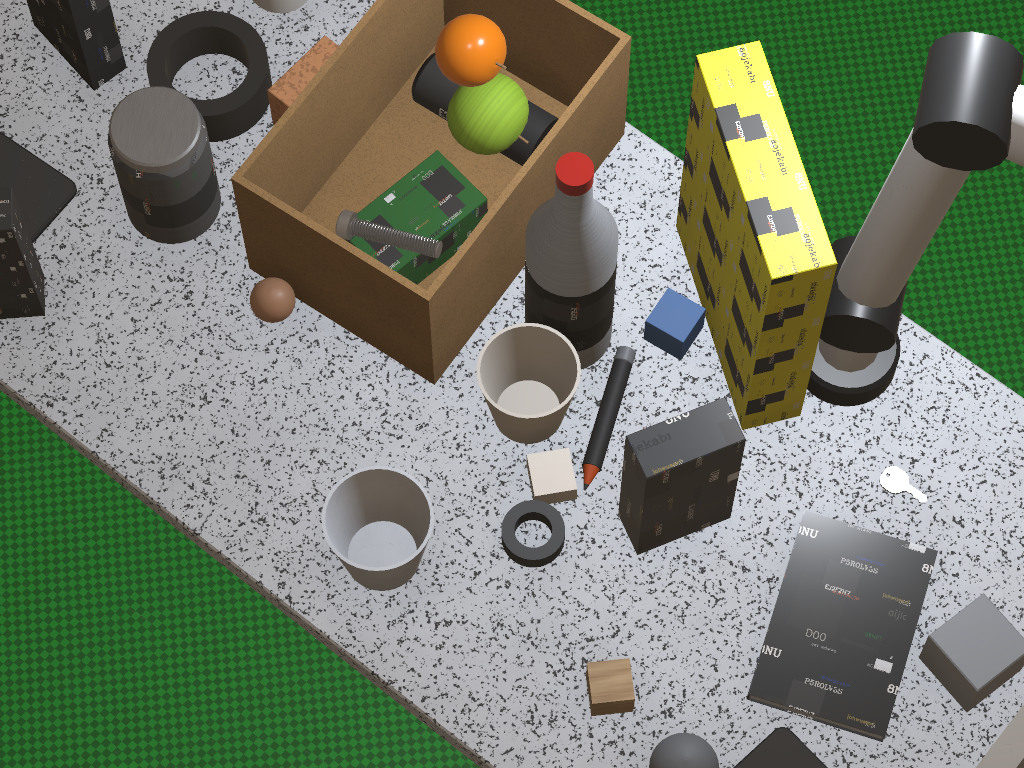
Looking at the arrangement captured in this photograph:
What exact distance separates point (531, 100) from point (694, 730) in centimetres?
60.6

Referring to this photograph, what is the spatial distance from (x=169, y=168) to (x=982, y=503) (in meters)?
0.746

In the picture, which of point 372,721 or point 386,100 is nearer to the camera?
point 386,100

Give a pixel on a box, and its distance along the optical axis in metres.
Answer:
(424, 213), 2.361 metres

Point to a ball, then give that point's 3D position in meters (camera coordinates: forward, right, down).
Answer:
[272, 300], at (2.352, -0.207, -0.072)

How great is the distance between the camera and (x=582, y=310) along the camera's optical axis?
7.398 feet

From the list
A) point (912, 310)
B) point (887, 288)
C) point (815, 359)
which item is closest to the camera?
point (887, 288)

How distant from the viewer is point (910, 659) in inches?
88.99

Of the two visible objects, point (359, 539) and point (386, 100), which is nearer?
point (359, 539)

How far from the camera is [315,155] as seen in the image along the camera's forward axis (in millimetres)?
2377

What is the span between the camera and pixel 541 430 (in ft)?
7.544

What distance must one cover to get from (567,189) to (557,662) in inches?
16.21

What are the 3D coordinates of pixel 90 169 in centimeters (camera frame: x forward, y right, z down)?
(244.7, -38.0, -19.3)

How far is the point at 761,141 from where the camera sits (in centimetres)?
211.7

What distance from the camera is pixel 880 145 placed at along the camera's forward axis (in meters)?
3.511

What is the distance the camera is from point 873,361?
7.643 feet

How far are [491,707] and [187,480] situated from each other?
0.330m

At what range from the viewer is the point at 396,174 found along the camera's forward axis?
8.008ft

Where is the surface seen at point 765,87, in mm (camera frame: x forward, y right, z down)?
(2137, 199, -233)
